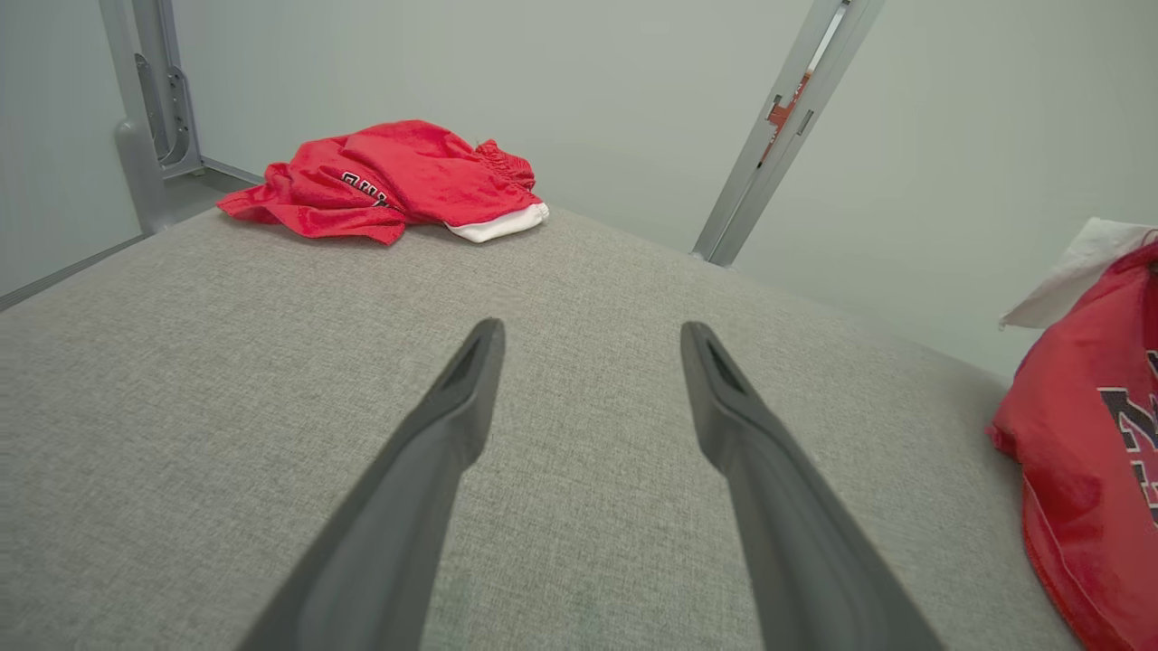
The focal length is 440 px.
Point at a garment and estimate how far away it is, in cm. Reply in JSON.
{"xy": [395, 174], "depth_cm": 31.1}
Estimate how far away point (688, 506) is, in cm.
20.3
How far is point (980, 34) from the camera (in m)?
0.518
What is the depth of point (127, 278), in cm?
22.8
